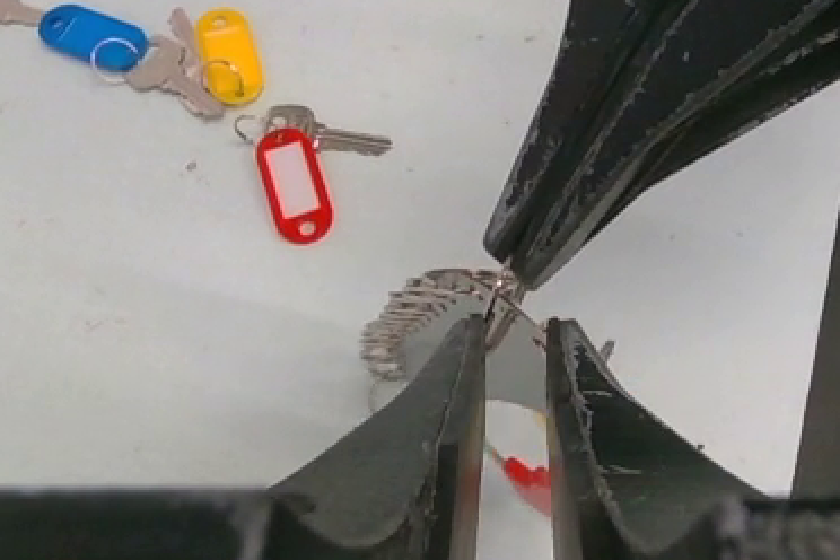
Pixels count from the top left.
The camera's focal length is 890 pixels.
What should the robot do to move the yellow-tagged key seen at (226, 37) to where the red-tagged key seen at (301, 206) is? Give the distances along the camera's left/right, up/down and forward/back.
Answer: right by 3.7 cm, down by 7.0 cm and back by 2.4 cm
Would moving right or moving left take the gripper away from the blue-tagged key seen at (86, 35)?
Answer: right
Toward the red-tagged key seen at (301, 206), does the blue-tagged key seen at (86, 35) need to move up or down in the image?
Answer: down
